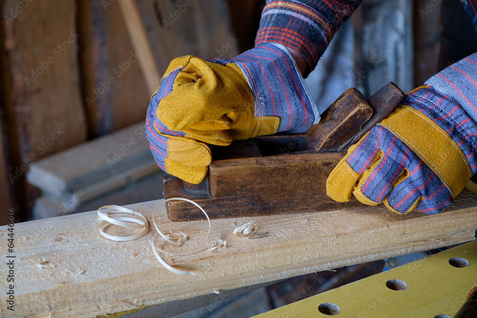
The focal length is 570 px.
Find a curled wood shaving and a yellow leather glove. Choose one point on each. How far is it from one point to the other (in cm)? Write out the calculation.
Curled wood shaving: at (177, 235), depth ≈ 59.9 cm
Yellow leather glove: at (223, 106), depth ≈ 57.4 cm
Offset in the image plane ≈ 14.1 cm
Depth offset = 59.9 − 57.4 = 2.5 cm
Total distance = √(offset in the image plane² + depth offset²) = √(14.1² + 2.5²) = 14.3 cm
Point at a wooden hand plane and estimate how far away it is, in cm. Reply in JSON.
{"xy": [282, 166], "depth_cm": 60.2}
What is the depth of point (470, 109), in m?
0.581
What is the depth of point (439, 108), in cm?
59.4
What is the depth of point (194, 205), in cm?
61.4
